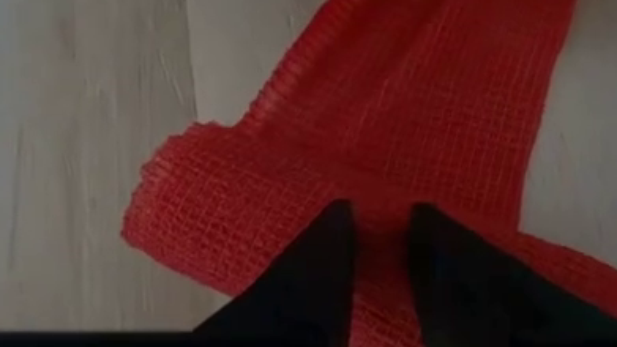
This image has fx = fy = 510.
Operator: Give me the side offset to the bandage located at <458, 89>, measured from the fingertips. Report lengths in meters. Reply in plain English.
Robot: The left-right offset of the bandage located at <458, 89> with respect to the end effector is 0.021 m to the right.
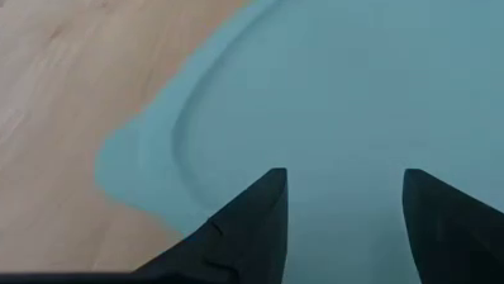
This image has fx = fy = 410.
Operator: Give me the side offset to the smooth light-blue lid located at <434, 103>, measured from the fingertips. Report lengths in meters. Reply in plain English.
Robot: The left-right offset of the smooth light-blue lid located at <434, 103> with respect to the end effector is 0.063 m to the right.
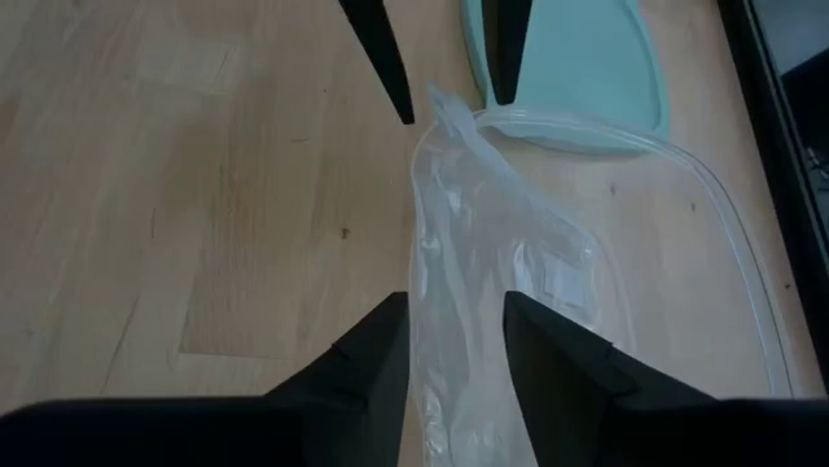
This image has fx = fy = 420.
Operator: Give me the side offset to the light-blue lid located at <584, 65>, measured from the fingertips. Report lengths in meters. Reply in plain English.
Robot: The left-right offset of the light-blue lid located at <584, 65> with respect to the end effector is 0.105 m to the right.
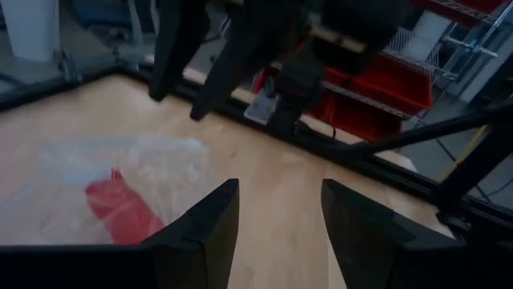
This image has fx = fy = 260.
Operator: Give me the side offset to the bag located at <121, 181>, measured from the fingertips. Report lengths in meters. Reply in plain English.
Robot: The left-right offset of the bag located at <121, 181> with respect to the end effector is 0.154 m to the left.
